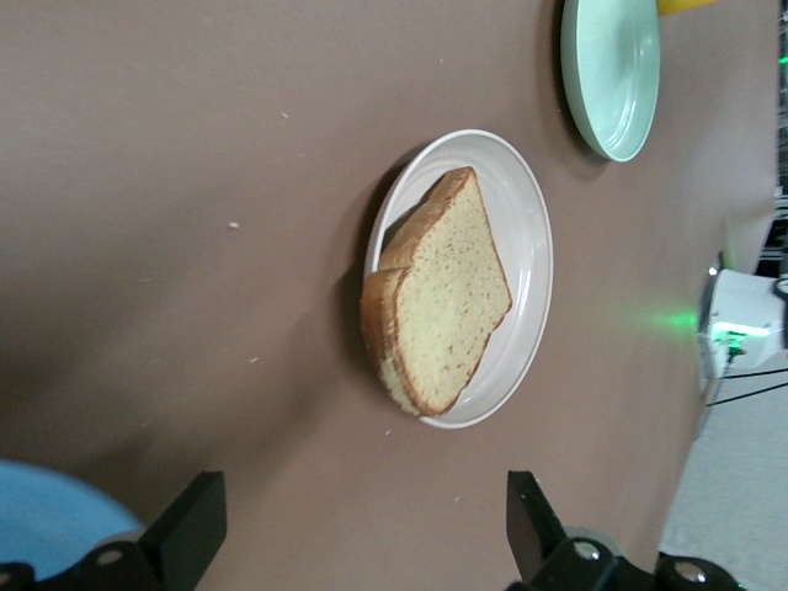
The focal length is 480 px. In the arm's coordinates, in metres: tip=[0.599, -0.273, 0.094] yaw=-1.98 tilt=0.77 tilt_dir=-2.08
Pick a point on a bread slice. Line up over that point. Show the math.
Bread slice: pixel (436, 298)
Going straight down, the gripper lands at: (237, 405)
Gap right in the image ≈ 0.104 m
Gap up in the image ≈ 0.045 m
Image right, in the arm's axes = (cos(yaw), sin(yaw)) = (cos(-1.98), sin(-1.98)) = (-0.398, -0.917)
Image up, in the arm's axes = (-sin(yaw), cos(yaw)) = (0.917, -0.398)
Move = gap right × image right + gap up × image up = 0.104 × (-0.398, -0.917) + 0.045 × (0.917, -0.398) = (0.000, -0.113) m
Target = tip + move = (0.599, -0.273) + (0.000, -0.113) = (0.599, -0.386) m
Distance to move = √(0.000² + (-0.113)²) = 0.113 m
Lined up before moving (within 0.02 m)? 0.113 ≥ 0.02, so no
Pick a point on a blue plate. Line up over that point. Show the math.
Blue plate: pixel (56, 517)
Going straight down, the gripper lands at: (237, 405)
Gap right in the image ≈ -0.080 m
Gap up in the image ≈ -0.015 m
Image right, in the arm's axes = (cos(yaw), sin(yaw)) = (cos(-1.98), sin(-1.98)) = (-0.398, -0.917)
Image up, in the arm's axes = (-sin(yaw), cos(yaw)) = (0.917, -0.398)
Move = gap right × image right + gap up × image up = -0.080 × (-0.398, -0.917) + (-0.015) × (0.917, -0.398) = (0.018, 0.079) m
Target = tip + move = (0.599, -0.273) + (0.018, 0.079) = (0.617, -0.194) m
Distance to move = √(0.018² + 0.079²) = 0.081 m
Lined up before moving (within 0.02 m)? 0.081 ≥ 0.02, so no
